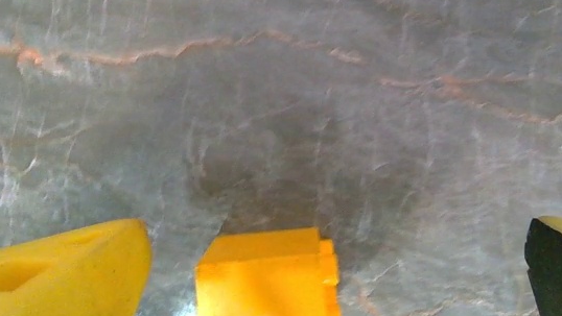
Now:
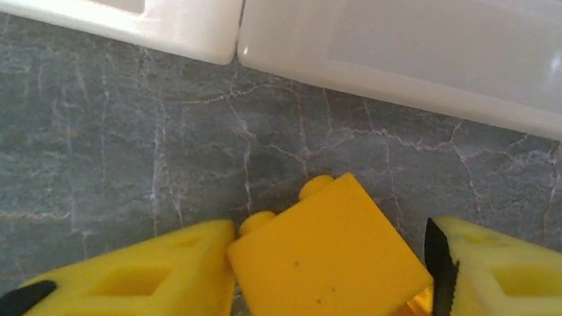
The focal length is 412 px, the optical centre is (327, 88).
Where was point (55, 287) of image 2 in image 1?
on the gripper
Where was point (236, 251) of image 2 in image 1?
moved
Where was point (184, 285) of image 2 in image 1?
on the gripper
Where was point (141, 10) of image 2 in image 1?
out of view
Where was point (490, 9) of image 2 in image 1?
out of view
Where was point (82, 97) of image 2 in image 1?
out of view
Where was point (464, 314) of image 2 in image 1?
on the gripper
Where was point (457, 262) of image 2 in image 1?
on the gripper
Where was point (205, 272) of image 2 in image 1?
on the gripper
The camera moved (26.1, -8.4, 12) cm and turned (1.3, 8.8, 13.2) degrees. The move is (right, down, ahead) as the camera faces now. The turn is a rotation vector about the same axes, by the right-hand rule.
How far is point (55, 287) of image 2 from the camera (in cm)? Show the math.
In image 1: it moves with the camera, so can't triangulate
Depth: about 6.4 cm
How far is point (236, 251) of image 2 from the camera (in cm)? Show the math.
In image 1: it moved, so can't triangulate
Depth: about 8.6 cm
